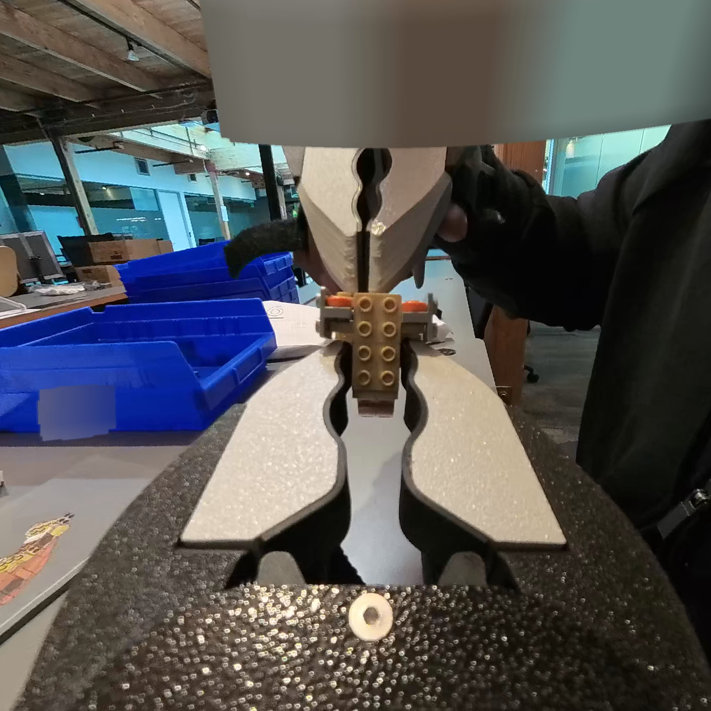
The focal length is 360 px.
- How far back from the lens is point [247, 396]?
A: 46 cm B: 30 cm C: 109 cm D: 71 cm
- A
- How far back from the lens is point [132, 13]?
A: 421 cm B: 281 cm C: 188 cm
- A
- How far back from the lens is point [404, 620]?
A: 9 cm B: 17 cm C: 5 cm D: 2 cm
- C
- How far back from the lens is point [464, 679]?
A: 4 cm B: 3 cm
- A
